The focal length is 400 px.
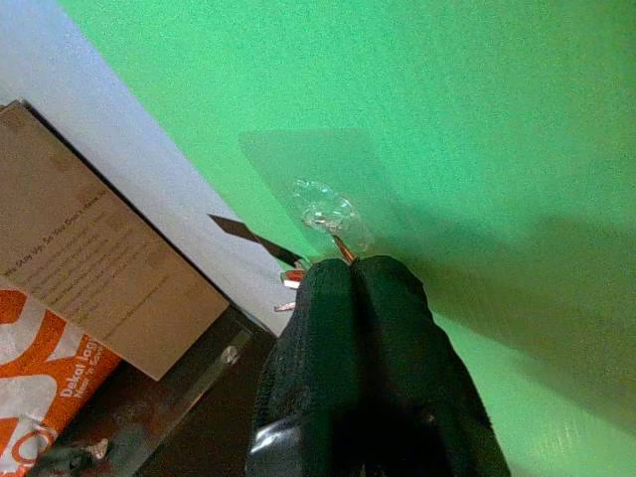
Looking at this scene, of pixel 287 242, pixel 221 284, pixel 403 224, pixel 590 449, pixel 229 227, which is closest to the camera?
pixel 403 224

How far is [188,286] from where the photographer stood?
58.3 cm

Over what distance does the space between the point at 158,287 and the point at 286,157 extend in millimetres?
519

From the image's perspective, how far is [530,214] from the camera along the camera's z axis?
62 millimetres

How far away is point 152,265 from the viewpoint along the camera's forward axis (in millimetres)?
552

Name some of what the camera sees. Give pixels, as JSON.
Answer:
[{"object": "keys", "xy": [292, 279]}, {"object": "clear adhesive hook", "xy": [324, 210]}]

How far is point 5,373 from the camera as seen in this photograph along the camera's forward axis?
0.58 metres

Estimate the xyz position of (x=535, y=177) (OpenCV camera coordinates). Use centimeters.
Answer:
(3.1, -0.9, 5.7)

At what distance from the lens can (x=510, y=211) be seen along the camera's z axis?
0.06 meters

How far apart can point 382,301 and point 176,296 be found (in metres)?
0.55

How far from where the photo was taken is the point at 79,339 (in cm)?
62.3

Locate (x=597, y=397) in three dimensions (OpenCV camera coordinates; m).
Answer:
(0.063, 0.036, 0.089)

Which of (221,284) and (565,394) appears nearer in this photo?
(565,394)

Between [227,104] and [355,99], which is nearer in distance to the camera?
[355,99]

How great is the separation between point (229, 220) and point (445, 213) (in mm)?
147

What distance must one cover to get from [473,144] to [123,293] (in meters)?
0.57

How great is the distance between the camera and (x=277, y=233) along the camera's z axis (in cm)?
15.1

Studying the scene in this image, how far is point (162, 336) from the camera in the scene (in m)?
0.58
